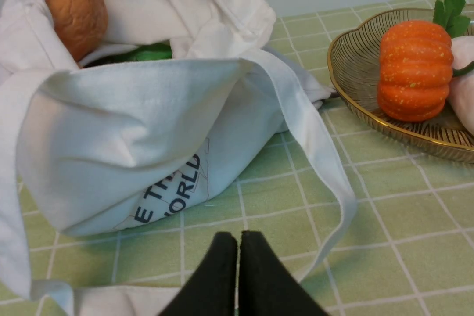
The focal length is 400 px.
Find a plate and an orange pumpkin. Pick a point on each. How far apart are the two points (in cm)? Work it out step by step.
Plate: pixel (472, 149), depth ≈ 26.9 cm
Orange pumpkin: pixel (415, 45), depth ≈ 30.5 cm
Difference in the image plane ≈ 8.4 cm
Depth difference = 30.5 - 26.9 = 3.6 cm
Distance = √(difference in the image plane² + depth difference²) = √(8.4² + 3.6²) = 9.1 cm
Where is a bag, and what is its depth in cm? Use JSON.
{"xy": [129, 137], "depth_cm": 22.8}
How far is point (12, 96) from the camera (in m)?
0.193
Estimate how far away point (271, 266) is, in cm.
9.2
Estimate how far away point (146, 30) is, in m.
0.365
